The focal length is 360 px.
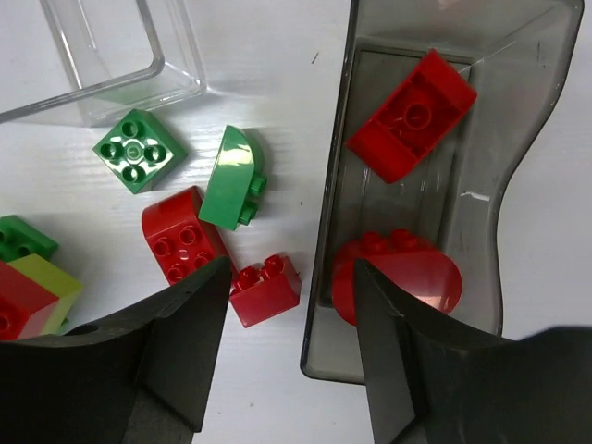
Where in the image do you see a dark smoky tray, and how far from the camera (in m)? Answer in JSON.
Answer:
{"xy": [518, 139], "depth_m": 0.185}

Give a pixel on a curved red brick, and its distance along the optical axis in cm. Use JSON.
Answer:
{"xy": [182, 233], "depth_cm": 19.0}

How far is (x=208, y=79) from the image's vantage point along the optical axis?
195 mm

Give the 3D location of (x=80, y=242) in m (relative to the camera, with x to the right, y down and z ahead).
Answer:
(-0.133, 0.014, 0.214)

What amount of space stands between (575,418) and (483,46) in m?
0.196

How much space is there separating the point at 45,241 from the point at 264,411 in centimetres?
16.8

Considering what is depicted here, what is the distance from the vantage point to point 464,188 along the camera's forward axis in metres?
0.198

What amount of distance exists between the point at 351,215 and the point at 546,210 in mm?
108

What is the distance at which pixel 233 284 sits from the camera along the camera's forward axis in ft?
0.649

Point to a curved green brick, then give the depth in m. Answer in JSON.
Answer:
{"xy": [231, 178], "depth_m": 0.172}

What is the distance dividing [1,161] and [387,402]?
24.2 centimetres

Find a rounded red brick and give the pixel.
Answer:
(398, 277)

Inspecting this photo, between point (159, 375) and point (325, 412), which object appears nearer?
point (159, 375)

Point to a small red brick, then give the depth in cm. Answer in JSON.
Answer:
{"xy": [265, 289], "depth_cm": 18.3}

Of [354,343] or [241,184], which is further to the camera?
[354,343]

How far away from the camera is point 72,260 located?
0.709 ft

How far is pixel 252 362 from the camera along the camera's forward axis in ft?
0.735

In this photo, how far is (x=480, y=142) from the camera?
0.634ft

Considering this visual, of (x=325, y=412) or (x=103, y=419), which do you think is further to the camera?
(x=325, y=412)

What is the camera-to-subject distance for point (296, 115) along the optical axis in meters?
0.196

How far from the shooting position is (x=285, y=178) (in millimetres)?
203

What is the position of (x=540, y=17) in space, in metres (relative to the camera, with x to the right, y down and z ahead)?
(0.093, -0.079, 0.141)

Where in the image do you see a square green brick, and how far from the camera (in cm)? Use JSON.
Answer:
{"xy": [139, 150], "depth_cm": 18.4}
